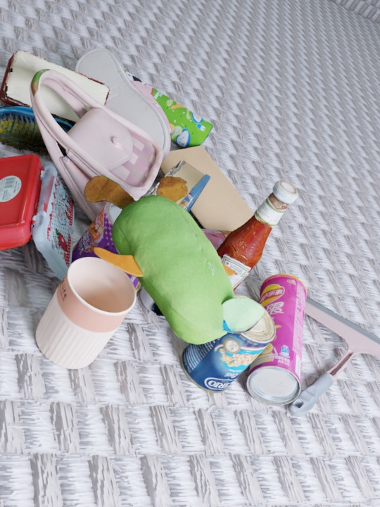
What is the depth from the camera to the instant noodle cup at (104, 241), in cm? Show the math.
Opposite edges: (70, 256), (139, 286)
Real size across the view: about 10.1 cm
Size in pixels = sqrt((139 - 70)^2 + (286 - 256)^2) = 75 px
Focal length: about 650 px
Distance from the camera = focal length * real size / size in pixels = 650 * 10.1 / 75 = 87.5 cm
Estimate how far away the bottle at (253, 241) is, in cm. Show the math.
Opposite edges: (292, 185), (226, 271)
Real size across the view: about 15.4 cm
Size in pixels = sqrt((292 - 226)^2 + (271 - 185)^2) = 108 px
Distance from the camera = focal length * real size / size in pixels = 650 * 15.4 / 108 = 92.7 cm
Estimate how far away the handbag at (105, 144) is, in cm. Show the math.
Opposite edges: (63, 74), (132, 197)
Real size across the view: about 21.1 cm
Size in pixels = sqrt((132 - 63)^2 + (197 - 74)^2) = 141 px
Distance from the camera = focal length * real size / size in pixels = 650 * 21.1 / 141 = 97.3 cm
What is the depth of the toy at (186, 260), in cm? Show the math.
Opposite edges: (92, 178), (247, 331)
Real size across the view: about 25.2 cm
Size in pixels = sqrt((247 - 92)^2 + (331 - 178)^2) = 218 px
Distance from the camera = focal length * real size / size in pixels = 650 * 25.2 / 218 = 75.1 cm
